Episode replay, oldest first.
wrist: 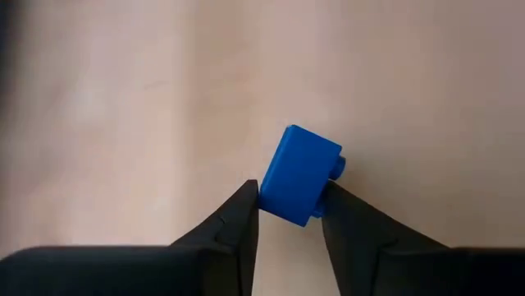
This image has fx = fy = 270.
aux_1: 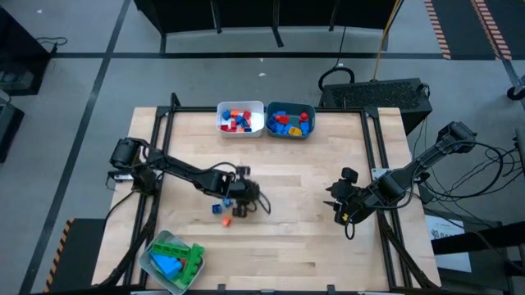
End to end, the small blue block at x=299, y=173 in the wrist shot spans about 3.3 centimeters.
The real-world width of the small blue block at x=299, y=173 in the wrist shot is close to 2.2 centimeters.
